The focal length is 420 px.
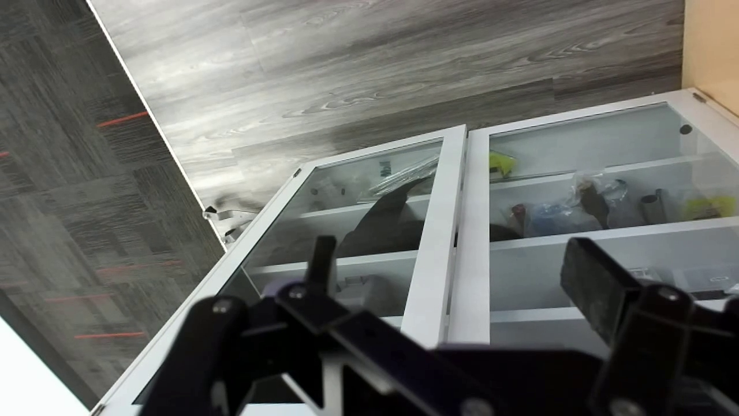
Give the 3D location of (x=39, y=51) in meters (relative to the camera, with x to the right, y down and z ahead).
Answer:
(-1.341, -0.638, 1.713)

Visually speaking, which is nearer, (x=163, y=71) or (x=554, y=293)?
(x=554, y=293)

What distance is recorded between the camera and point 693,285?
0.786 m

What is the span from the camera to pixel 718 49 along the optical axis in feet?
3.279

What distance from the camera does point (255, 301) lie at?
1.067 m

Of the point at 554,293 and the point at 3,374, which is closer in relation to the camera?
the point at 554,293

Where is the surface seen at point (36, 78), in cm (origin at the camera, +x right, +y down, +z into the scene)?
(-141.3, -55.0, 178.9)

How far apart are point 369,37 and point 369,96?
19.5cm

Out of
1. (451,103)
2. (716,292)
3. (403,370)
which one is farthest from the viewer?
(451,103)

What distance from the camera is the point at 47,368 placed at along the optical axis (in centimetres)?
294.7

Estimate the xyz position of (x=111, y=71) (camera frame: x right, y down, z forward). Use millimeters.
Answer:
(-1033, -548, 1685)

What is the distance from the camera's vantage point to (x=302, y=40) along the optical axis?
1.438 metres

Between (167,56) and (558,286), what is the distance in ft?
5.037

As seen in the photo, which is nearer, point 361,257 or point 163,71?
point 361,257

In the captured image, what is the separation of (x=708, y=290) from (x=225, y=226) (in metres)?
1.756

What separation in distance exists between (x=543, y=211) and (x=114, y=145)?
1810 mm

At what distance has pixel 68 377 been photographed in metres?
3.064

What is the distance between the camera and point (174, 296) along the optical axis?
239.0 centimetres

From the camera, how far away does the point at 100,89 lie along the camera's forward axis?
1743 millimetres

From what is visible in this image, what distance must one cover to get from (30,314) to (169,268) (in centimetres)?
137.9

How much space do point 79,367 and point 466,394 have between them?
12.658 feet

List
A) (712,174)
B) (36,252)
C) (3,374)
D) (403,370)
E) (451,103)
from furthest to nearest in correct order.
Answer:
(3,374), (36,252), (451,103), (712,174), (403,370)

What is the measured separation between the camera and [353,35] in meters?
1.391
